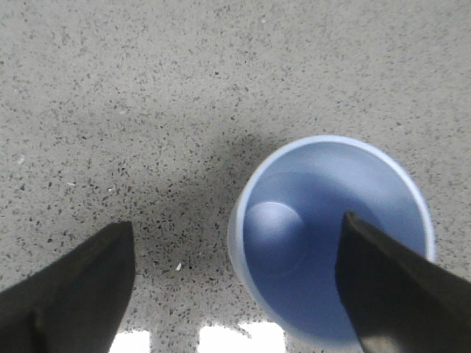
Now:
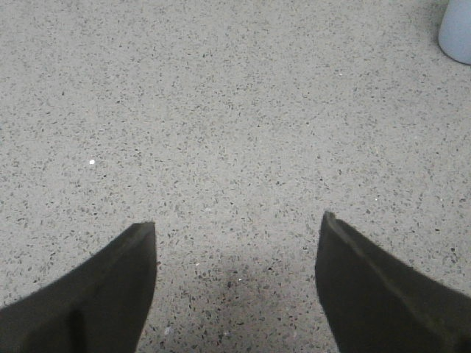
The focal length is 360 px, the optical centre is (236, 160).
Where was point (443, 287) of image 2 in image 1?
on the gripper
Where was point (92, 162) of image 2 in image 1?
out of view
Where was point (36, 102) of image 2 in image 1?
out of view
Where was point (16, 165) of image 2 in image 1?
out of view
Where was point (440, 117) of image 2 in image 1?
out of view
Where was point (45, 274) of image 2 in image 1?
out of view
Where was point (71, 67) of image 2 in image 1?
out of view
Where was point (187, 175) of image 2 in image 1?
out of view
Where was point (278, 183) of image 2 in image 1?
out of view
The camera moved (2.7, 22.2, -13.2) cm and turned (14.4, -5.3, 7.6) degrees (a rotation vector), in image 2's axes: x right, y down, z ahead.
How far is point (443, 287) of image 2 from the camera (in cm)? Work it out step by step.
In image 1: it moves with the camera, so can't triangulate
Estimated depth: about 7.5 cm
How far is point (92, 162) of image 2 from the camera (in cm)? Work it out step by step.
In image 1: out of view, so can't triangulate
Estimated depth: about 28.1 cm
